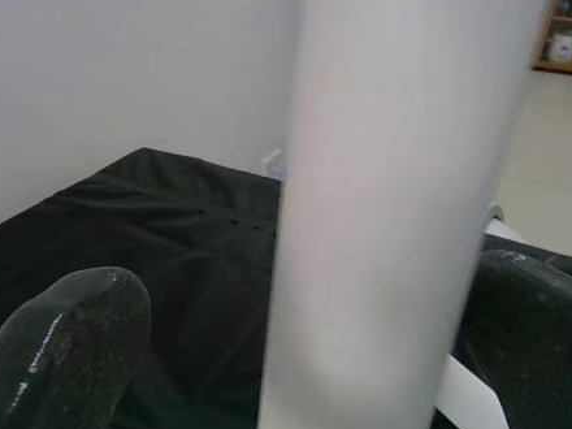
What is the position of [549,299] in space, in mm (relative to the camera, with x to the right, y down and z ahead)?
(37, 12, 77)

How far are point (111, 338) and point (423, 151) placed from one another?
0.179 feet

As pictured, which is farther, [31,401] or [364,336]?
[364,336]

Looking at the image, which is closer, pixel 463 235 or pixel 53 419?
pixel 53 419

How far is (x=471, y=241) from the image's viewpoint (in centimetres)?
8.5

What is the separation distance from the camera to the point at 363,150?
7.6cm

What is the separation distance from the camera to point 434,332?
0.290 ft

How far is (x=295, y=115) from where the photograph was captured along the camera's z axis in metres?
0.09

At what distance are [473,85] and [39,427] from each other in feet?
0.23

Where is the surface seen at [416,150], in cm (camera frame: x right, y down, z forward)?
(1.8, -0.9, 7.6)

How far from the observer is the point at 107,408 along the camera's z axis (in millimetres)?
79

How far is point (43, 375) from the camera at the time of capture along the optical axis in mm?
61

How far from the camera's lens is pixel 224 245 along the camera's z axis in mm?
520

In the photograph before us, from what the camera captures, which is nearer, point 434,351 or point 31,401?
point 31,401

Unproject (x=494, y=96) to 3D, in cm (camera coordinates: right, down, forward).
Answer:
(2.8, -1.6, 7.4)

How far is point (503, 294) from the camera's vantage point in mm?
84

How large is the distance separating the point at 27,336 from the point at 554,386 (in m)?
0.07

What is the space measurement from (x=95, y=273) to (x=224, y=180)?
56.2 cm

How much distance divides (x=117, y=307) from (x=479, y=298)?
59mm

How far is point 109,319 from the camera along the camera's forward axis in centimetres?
8.0

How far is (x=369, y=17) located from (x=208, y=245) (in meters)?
0.46
